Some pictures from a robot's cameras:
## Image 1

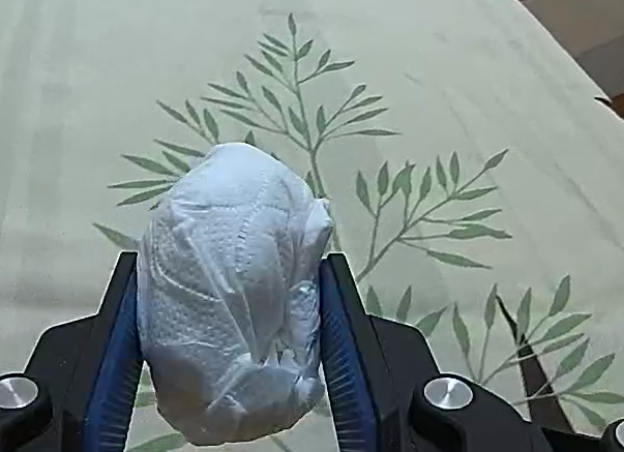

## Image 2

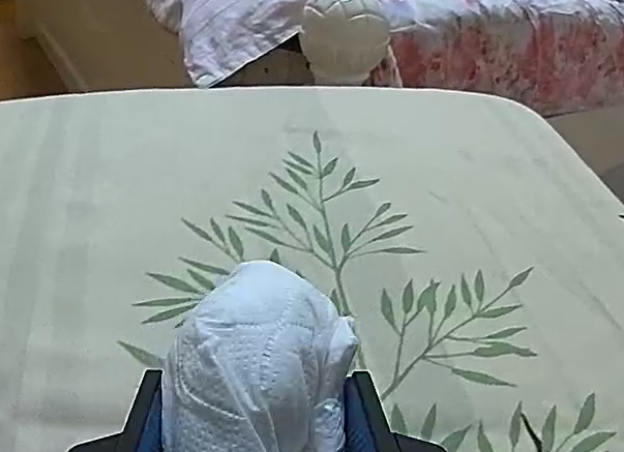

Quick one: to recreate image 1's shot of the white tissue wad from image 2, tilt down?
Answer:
yes
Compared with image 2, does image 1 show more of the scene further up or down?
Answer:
down
